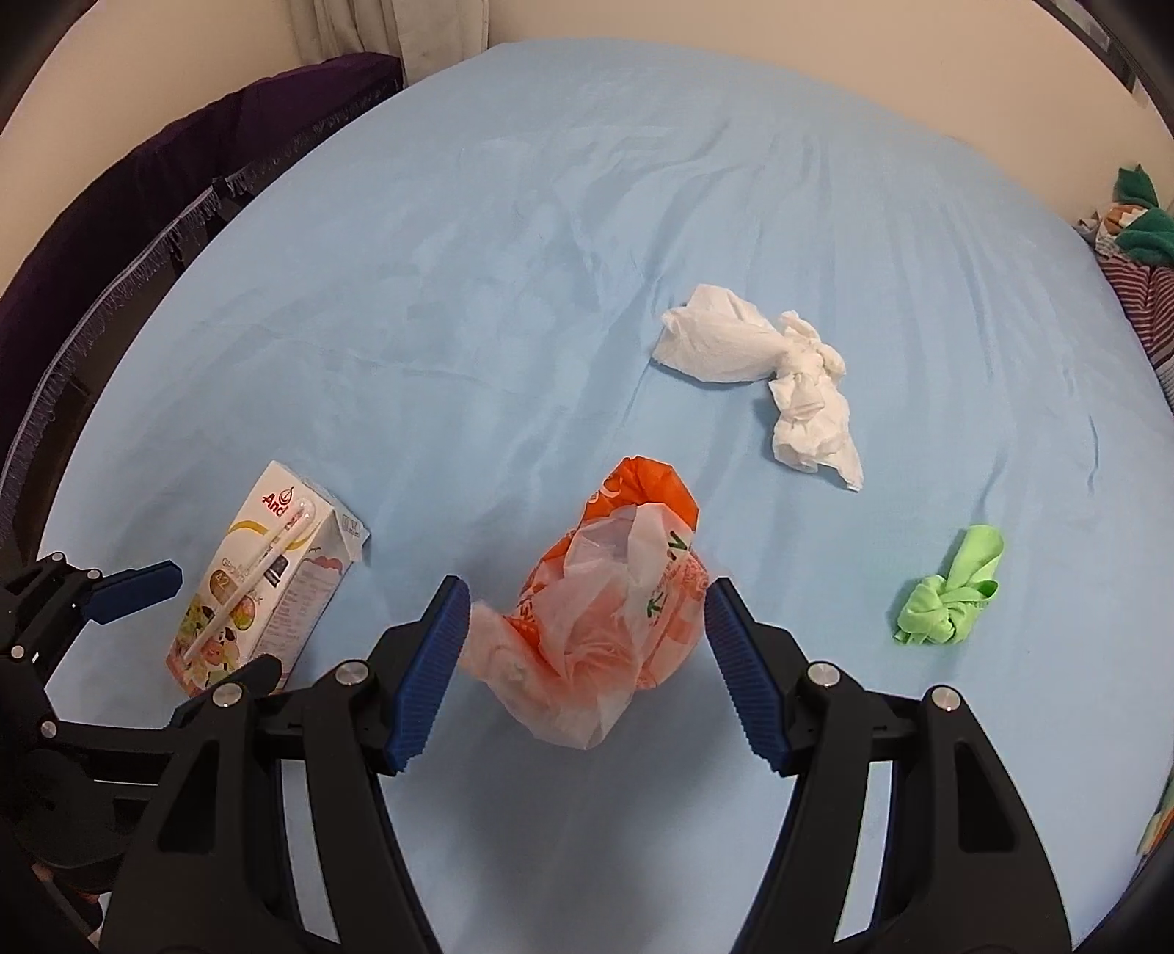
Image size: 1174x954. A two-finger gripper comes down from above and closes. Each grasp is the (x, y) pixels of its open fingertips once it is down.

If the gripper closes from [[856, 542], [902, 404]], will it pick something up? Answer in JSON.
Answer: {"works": false, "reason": "misses"}

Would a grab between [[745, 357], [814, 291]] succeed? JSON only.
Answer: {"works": false, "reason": "finger_hits_object"}

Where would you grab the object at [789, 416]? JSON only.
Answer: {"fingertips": [[742, 459], [857, 409]]}

